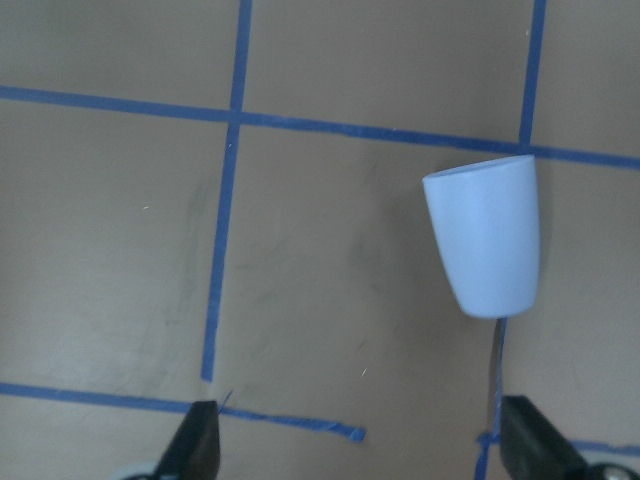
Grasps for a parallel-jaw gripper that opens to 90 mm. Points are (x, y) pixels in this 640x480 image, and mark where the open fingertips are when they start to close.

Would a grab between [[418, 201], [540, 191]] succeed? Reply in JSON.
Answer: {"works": true}

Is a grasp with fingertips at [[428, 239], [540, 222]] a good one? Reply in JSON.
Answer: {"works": true}

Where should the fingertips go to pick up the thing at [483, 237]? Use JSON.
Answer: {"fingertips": [[429, 252], [543, 230]]}

